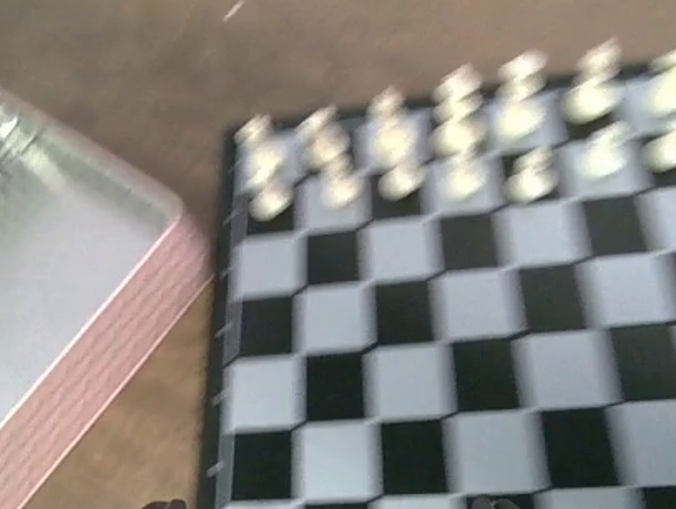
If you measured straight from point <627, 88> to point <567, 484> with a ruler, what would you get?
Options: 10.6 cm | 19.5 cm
19.5 cm
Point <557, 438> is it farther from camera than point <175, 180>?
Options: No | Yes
No
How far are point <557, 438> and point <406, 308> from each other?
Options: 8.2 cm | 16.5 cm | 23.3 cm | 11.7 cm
8.2 cm
